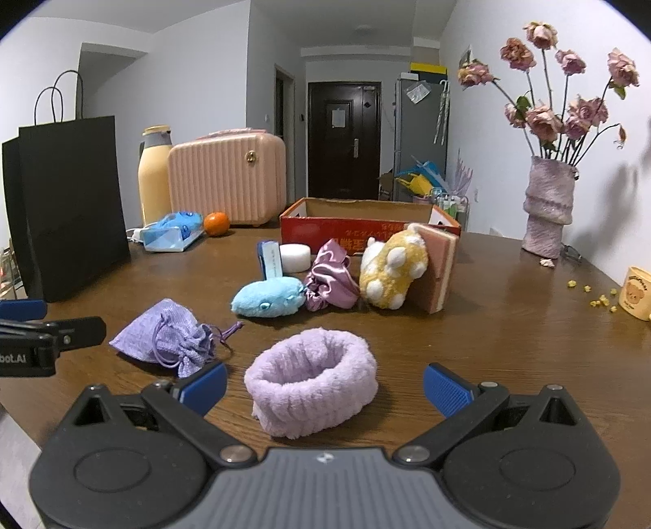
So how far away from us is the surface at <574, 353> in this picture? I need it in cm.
27.9 cm
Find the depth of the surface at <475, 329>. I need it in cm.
33.7 cm
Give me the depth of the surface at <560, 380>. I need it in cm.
24.2 cm
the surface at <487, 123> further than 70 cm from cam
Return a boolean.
true
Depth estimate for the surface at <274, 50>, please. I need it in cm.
277.6 cm
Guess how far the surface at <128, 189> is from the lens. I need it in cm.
305.8 cm
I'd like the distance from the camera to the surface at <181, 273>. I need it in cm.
48.3 cm
